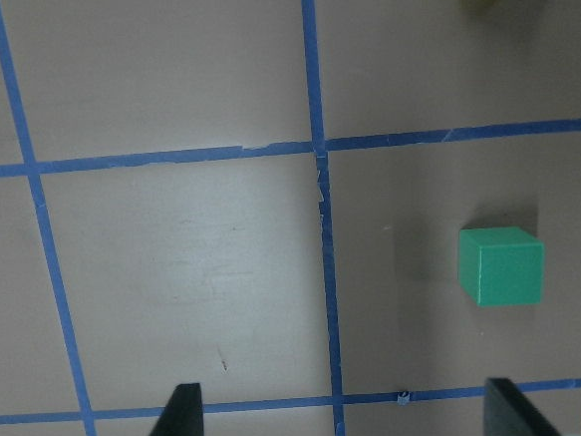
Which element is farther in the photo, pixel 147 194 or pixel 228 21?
pixel 147 194

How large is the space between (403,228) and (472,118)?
0.344 feet

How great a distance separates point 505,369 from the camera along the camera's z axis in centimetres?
41.9

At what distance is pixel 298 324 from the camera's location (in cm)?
41.6

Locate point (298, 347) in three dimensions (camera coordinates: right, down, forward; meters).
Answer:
(0.007, 0.119, 0.421)

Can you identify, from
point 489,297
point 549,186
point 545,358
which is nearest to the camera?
point 489,297

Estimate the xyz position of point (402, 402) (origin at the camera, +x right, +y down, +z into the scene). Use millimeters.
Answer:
(105, 174, 429)

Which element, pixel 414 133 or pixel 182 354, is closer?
pixel 414 133

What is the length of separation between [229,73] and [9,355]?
32.9 cm

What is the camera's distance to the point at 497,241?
35.2 centimetres

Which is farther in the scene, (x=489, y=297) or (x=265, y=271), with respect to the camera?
(x=265, y=271)

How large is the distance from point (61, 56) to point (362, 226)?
276 mm

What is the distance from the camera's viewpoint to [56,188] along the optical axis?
15.49 inches

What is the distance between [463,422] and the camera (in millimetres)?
434

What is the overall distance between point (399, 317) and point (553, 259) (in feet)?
0.465

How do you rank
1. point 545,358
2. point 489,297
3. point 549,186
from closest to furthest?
point 489,297, point 549,186, point 545,358

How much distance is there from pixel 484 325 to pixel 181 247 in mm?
278

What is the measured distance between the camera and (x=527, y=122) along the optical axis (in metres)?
0.366

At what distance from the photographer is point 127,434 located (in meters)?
0.449

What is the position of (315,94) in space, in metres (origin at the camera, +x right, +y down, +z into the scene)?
(0.020, -0.098, 0.367)

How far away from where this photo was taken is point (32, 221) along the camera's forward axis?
40.1 centimetres

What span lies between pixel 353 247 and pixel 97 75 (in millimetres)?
250

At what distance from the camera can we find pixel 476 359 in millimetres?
418
